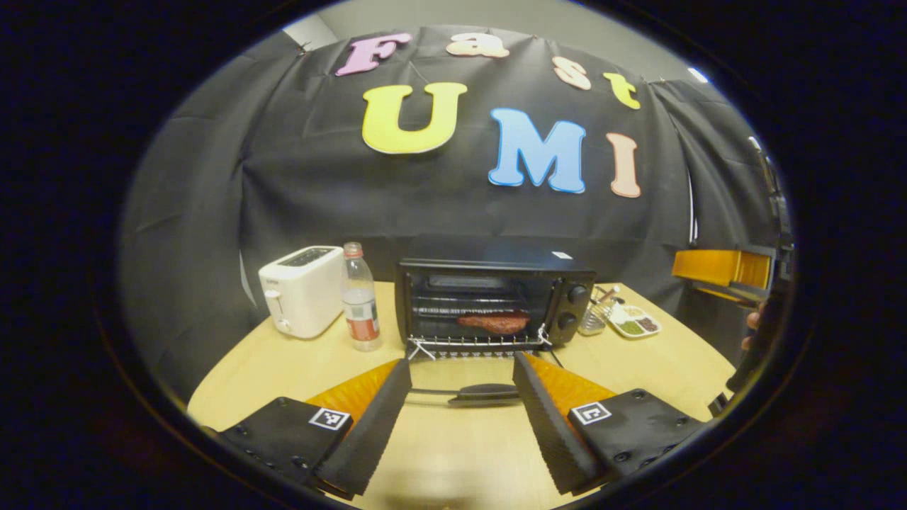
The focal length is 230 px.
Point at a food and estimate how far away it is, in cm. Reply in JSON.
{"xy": [505, 323], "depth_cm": 42.0}
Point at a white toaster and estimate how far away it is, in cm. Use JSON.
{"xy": [300, 278], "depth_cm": 37.0}
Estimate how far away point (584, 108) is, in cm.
59.0
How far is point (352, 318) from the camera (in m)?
0.378
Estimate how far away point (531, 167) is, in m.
0.672
